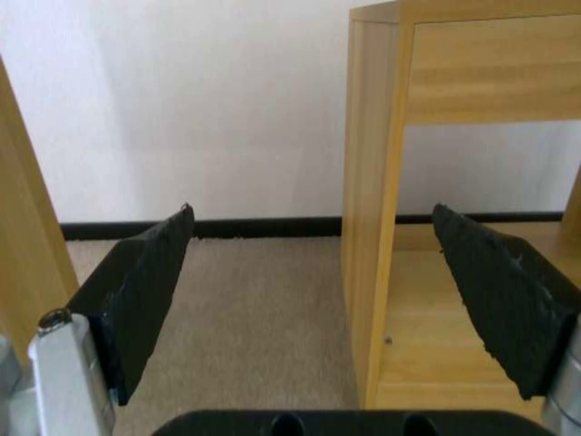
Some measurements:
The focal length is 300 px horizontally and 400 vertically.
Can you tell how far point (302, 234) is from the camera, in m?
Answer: Somewhere near 0.914 metres.
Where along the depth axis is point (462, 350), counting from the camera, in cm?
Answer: Point (462, 350) sits about 47.0 centimetres away.
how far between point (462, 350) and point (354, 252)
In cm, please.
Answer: About 21.5 centimetres.
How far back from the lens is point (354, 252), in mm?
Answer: Estimated at 567 millimetres.
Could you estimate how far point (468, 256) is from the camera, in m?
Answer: I'd say 0.099 metres.
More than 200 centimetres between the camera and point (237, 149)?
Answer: nope
